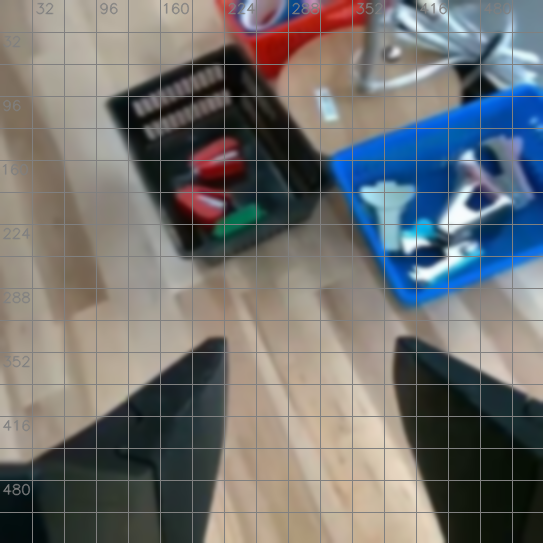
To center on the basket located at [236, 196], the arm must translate left.
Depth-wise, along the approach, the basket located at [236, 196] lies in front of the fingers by 11.1 inches.
